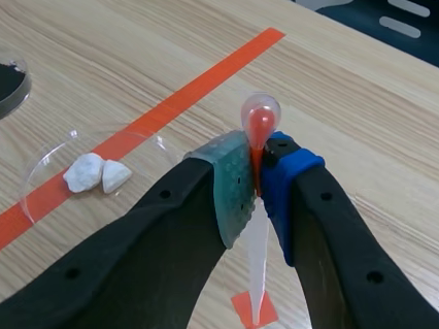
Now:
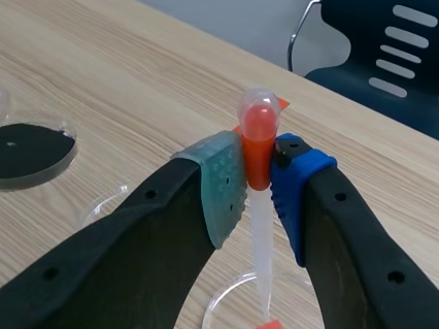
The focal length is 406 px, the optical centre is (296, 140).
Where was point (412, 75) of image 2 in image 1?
[427, 13]
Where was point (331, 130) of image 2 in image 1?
[332, 64]
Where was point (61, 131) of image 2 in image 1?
[12, 65]
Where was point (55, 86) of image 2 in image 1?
[8, 14]
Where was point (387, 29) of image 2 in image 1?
out of view
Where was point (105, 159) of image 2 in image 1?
[64, 97]
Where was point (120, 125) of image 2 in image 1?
[83, 59]
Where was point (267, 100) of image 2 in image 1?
moved
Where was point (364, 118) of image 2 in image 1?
[371, 51]
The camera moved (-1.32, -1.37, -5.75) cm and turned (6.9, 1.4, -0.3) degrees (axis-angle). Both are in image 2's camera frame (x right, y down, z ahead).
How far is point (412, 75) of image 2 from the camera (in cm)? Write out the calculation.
In image 1: (427, 13)
Lens distortion: small
Without the rotation = (427, 13) rotated by (-6.9, -1.4, 0.3) degrees = (413, 66)
Shift in y = 66 - 75 = -9 px, too small to triangulate
Estimated depth ~ 106.6 cm
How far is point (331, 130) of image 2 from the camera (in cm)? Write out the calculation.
In image 1: (332, 64)
Lens distortion: small
Without the rotation = (332, 64) rotated by (-6.9, -1.4, 0.3) degrees = (322, 114)
Shift in y = 114 - 130 = -16 px
Pixels from centre = 114 - 140 = -26 px
Depth = (focal length * move down - pixels from centre * move ahead) / shift = (406 * (-1.37) - (-26) * (-5.75)) / (-16) = (-556.22 - 149.5) / (-16) = -705.72 / (-16) = 44.1 cm
